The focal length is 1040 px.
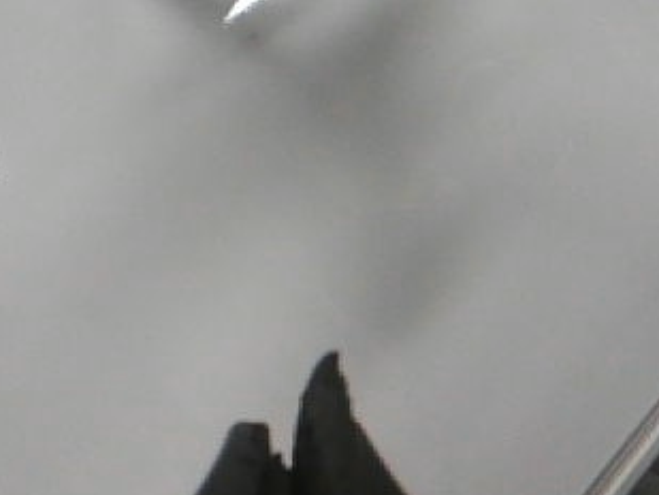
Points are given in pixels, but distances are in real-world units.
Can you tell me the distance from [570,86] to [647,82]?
2.13 inches

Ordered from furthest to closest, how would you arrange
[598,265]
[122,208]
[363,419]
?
[598,265]
[363,419]
[122,208]

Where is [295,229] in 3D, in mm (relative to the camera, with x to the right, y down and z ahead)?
(-14, -7, 415)

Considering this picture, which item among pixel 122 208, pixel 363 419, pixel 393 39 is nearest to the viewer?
pixel 122 208

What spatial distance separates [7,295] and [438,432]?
18.6 centimetres

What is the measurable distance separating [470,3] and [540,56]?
0.149 feet

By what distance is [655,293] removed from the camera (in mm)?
520

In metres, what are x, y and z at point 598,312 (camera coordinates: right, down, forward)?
(0.126, 0.031, 0.496)

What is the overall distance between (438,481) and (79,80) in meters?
0.215

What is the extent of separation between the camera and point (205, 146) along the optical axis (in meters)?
0.399

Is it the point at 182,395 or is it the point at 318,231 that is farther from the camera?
the point at 318,231

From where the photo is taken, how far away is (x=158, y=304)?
0.380 meters

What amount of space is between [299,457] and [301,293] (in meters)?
0.286

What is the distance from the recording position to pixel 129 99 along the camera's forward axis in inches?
15.18

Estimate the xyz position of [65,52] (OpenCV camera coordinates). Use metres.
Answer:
(-0.095, -0.070, 0.375)

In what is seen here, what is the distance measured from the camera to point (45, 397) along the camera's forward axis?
35.4 centimetres

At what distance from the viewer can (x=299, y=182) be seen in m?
0.419

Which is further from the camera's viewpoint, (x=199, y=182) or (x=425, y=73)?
(x=425, y=73)

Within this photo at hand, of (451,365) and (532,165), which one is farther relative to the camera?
(532,165)

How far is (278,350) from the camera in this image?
403mm

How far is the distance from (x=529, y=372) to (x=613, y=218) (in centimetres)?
9.4

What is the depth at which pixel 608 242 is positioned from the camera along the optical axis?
507 millimetres

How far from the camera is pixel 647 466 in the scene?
496 mm
